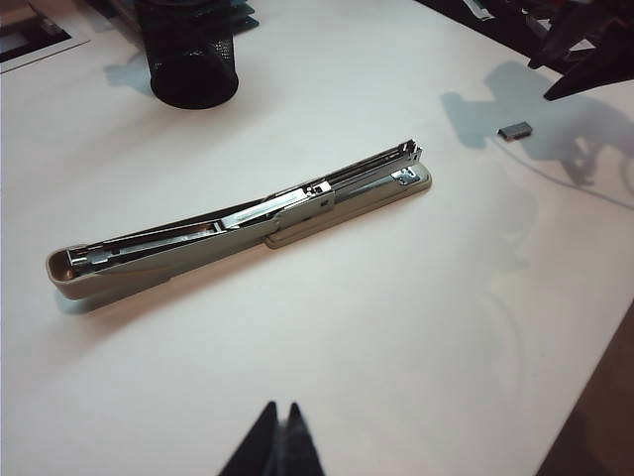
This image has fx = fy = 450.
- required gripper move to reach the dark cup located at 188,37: left by 4 inches, up by 2 inches and forward by 14 inches
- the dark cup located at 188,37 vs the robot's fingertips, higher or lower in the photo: higher
